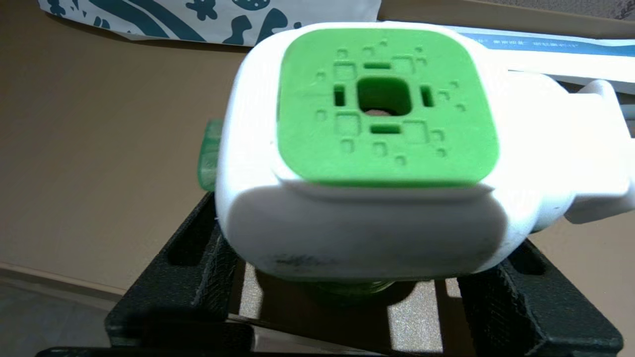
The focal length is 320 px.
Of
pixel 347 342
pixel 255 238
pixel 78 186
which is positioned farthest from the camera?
pixel 78 186

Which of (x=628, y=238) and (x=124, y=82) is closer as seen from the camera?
(x=628, y=238)

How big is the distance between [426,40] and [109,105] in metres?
0.171

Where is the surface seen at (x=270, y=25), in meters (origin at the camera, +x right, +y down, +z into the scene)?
(-0.026, -0.085, 0.171)

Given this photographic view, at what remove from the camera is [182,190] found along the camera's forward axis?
0.143m

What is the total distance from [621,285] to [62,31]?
309mm

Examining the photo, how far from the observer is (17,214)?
13.6 cm

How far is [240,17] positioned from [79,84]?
0.095 metres

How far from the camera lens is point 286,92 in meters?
0.044

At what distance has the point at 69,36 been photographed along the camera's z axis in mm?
188

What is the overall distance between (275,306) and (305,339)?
1.6 cm

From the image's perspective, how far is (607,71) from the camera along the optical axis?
15.8 cm

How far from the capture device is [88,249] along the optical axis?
0.130 m

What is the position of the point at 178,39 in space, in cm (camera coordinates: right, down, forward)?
(-7.9, -8.2, 18.0)

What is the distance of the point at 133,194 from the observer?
0.141 m

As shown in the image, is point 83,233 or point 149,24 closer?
point 83,233

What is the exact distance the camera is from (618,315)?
0.118 metres

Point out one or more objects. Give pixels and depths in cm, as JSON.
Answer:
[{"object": "flat white-and-blue sachet", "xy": [536, 45], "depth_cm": 17.1}]
